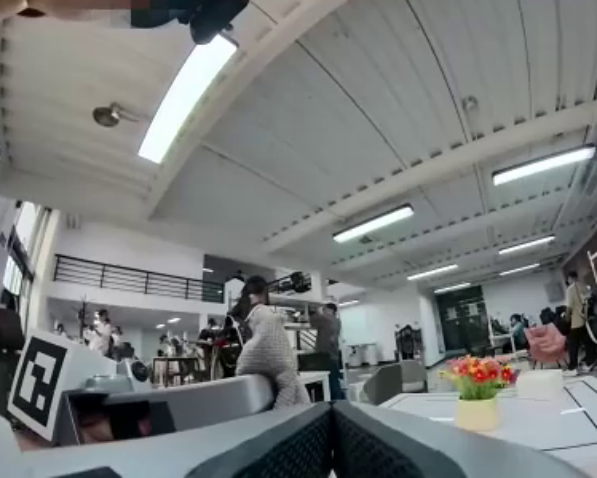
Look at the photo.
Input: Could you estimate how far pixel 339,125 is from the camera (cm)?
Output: It's roughly 221.0 cm from the lens.
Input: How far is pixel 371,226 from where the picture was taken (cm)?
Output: Estimated at 316.2 cm.
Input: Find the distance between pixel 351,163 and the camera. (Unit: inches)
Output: It's about 105.2 in away.
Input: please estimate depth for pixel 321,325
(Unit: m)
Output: Around 3.296 m.
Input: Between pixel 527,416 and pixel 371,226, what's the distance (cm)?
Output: Just about 291.6 cm.
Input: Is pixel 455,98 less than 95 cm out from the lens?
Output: Nope
